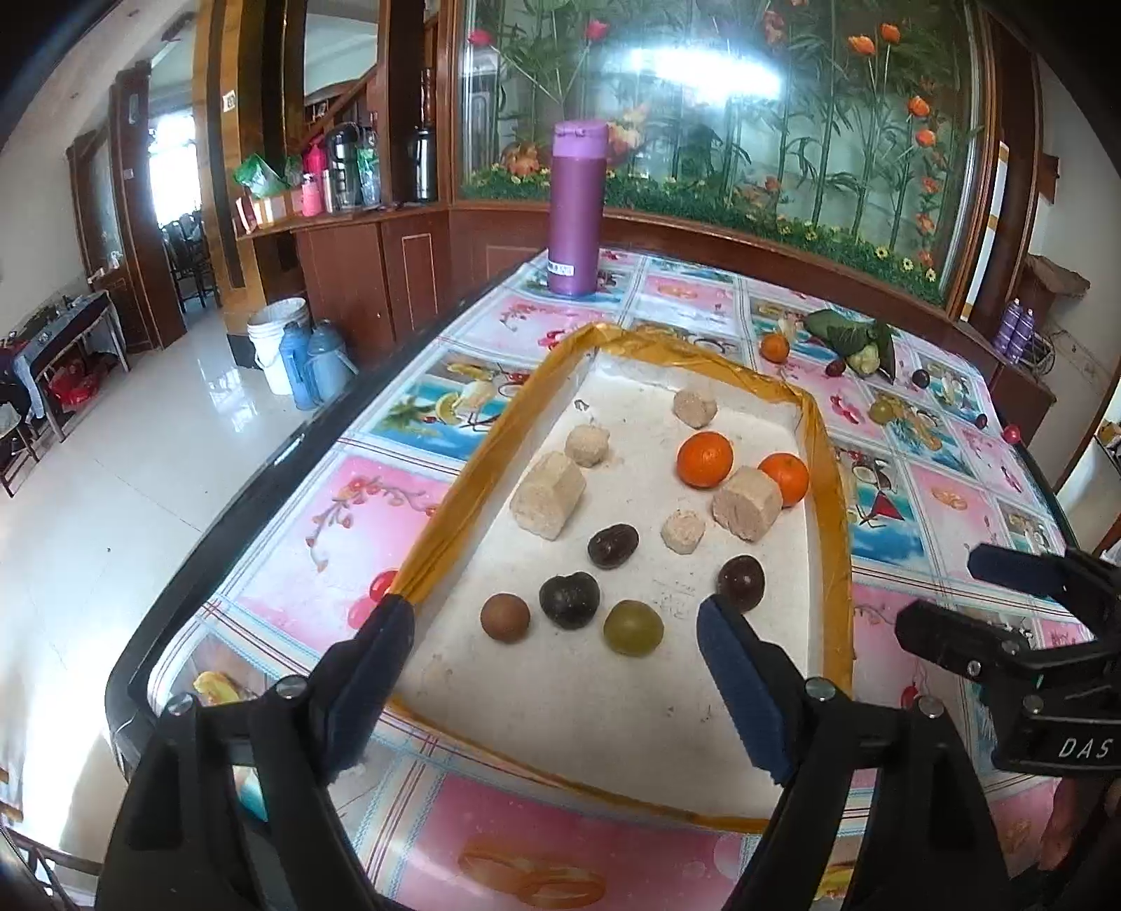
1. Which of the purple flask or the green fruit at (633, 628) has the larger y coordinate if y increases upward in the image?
the purple flask
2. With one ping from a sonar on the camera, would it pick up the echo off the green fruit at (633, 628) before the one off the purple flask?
yes
